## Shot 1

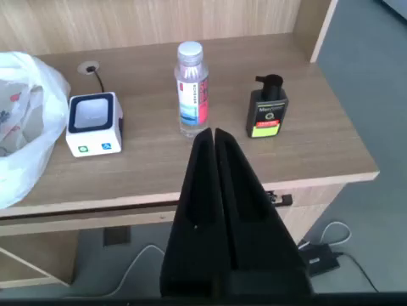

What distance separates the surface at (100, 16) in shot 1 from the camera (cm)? Somewhere near 68.8 cm.
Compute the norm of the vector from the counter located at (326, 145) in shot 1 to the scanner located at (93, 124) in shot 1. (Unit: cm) Looks like 46.9 cm.
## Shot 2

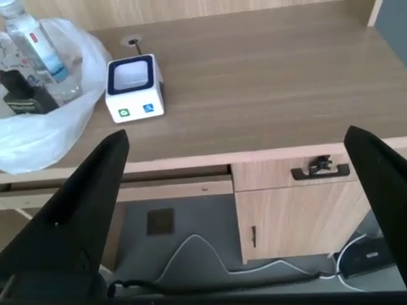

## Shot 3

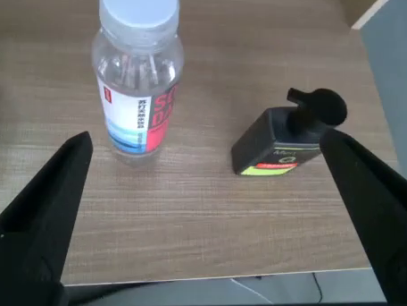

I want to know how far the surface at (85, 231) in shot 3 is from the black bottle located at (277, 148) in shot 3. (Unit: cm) I get 20.3 cm.
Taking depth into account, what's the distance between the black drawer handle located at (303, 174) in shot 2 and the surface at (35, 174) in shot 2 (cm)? Estimated: 49.2 cm.
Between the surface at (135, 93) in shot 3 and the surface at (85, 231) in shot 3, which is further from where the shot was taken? Looks like the surface at (85, 231) in shot 3.
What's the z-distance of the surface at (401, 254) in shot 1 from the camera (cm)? It's about 125.9 cm away.
